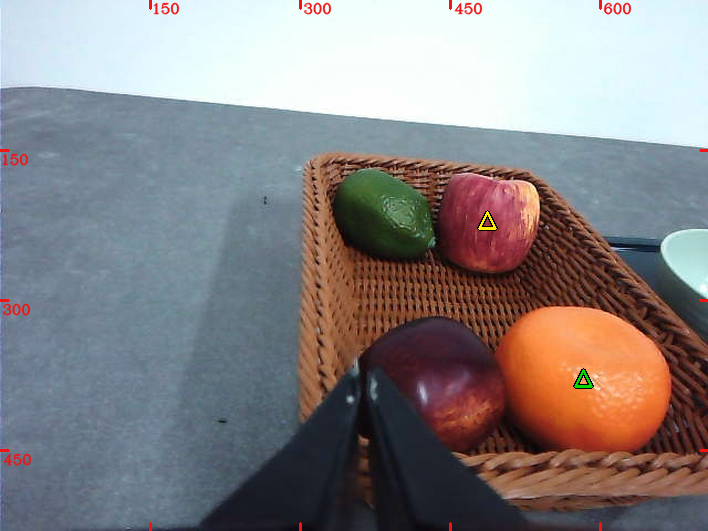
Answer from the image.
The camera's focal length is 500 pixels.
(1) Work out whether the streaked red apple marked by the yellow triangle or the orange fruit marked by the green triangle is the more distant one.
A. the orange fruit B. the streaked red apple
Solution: B
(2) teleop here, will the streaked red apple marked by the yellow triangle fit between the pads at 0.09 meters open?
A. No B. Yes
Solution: B
